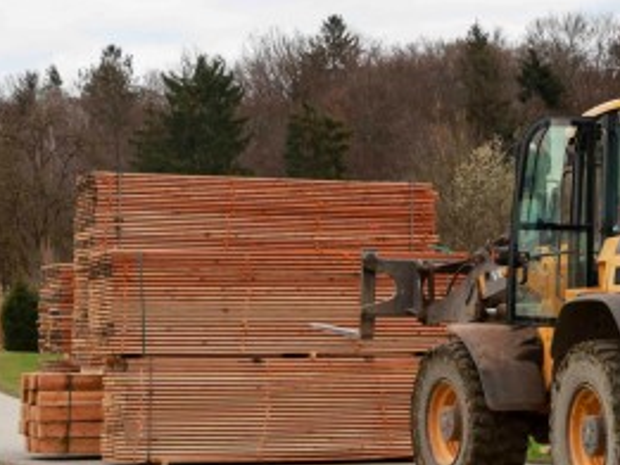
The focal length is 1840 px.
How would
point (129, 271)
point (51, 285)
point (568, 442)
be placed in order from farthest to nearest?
point (51, 285), point (129, 271), point (568, 442)

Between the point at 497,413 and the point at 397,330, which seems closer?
the point at 497,413

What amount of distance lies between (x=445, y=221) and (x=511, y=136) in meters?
17.1

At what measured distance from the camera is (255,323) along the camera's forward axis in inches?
855

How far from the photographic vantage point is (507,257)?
617 inches

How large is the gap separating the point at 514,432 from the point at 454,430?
2.63 ft

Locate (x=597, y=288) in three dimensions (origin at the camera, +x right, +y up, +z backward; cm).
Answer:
(216, -42, -1384)

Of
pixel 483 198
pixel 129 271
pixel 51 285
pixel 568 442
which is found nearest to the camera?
pixel 568 442

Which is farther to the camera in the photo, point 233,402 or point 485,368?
point 233,402

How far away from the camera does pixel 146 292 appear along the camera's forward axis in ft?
70.0

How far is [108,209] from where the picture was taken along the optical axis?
70.9 feet

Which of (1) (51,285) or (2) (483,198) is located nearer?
(1) (51,285)

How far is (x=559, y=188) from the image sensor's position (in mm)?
14291

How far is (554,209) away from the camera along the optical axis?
14.4 m

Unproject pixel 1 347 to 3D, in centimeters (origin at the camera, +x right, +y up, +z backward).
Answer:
(-1128, -421, -6729)

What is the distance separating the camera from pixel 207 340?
2154 cm

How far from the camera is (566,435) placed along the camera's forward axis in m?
13.7

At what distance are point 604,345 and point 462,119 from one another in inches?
2594

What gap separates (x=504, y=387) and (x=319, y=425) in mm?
7271

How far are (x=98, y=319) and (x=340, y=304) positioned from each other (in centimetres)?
288

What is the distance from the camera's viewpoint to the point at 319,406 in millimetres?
21783

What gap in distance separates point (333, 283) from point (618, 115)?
852cm

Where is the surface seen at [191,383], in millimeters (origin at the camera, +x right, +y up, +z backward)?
(-1379, -1750, -21395)
